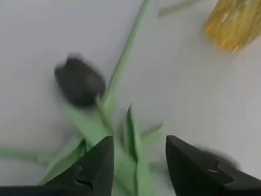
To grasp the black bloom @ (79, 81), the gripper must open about 4 cm.
